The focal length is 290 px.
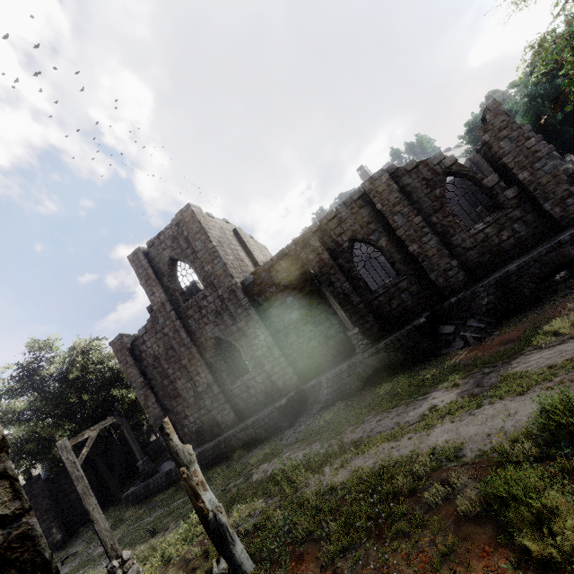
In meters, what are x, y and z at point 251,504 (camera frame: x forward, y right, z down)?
(8.97, -1.11, 6.80)

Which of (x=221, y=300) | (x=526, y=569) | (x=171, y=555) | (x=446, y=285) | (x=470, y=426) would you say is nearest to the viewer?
(x=526, y=569)

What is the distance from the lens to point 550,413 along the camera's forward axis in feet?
17.5

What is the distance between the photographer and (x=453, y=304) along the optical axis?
510 inches

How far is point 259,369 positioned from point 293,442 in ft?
17.9

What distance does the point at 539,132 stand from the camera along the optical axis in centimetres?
2573

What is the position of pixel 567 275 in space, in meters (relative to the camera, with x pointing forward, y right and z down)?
(11.85, 11.57, -0.46)

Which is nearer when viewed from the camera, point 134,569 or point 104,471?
point 134,569

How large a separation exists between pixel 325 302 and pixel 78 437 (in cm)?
1157

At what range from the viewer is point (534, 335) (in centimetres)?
855

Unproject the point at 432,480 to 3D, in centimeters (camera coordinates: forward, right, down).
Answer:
(586, 298, 395)

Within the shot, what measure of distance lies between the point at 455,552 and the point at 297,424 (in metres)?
10.4

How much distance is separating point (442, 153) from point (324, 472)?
47.3ft

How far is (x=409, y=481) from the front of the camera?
6.21 meters

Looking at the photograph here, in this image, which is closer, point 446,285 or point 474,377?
point 474,377

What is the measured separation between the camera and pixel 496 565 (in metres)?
3.85

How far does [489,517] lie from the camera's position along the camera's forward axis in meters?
4.50

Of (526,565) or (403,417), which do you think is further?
(403,417)

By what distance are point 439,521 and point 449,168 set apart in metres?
14.1

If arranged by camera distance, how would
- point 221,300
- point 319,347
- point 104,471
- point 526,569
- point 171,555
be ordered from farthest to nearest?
point 104,471 → point 221,300 → point 319,347 → point 171,555 → point 526,569

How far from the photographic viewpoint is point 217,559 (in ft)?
23.9

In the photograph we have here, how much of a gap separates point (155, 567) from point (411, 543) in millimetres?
8753

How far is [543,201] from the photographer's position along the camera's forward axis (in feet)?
40.7
